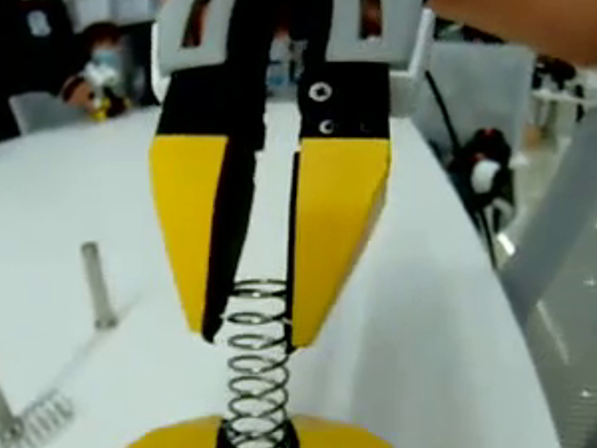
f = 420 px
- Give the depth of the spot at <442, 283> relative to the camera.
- I'd say 30.9 centimetres.
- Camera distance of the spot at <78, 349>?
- That's 22.3 centimetres.
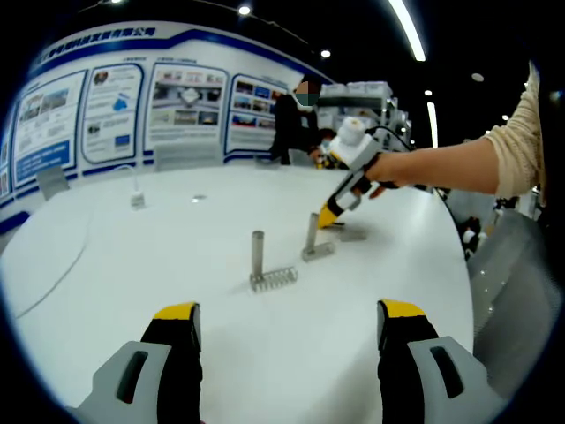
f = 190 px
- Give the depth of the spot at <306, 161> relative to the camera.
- I'd say 151.5 centimetres.
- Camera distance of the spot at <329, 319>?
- That's 15.3 centimetres.
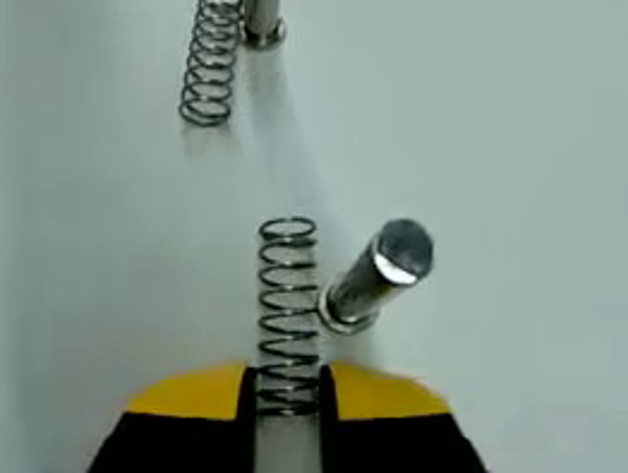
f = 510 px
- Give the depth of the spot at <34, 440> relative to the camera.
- I'd say 11.5 centimetres.
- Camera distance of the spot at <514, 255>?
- That's 14.6 centimetres.
